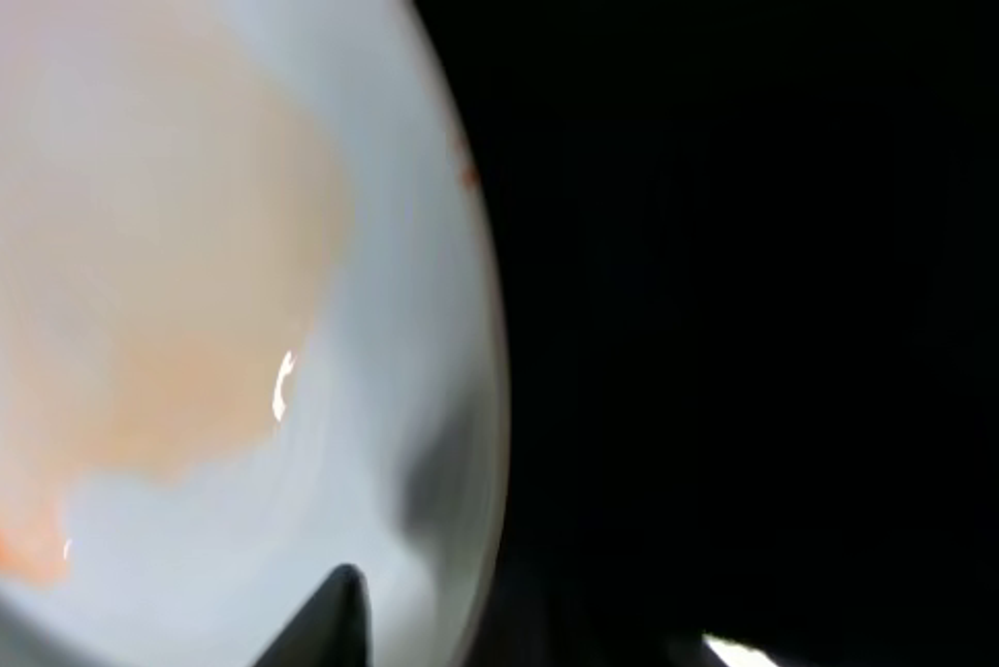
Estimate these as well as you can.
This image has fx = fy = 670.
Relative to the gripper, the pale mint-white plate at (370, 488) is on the left.
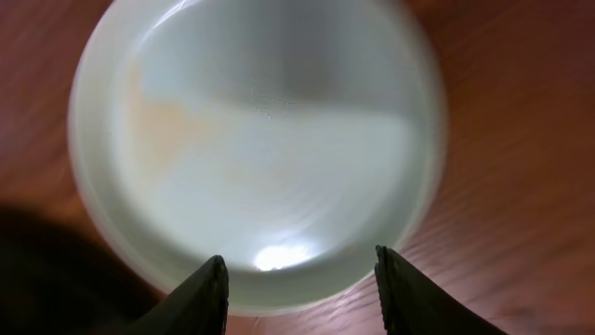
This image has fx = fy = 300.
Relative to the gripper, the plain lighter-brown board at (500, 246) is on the right.
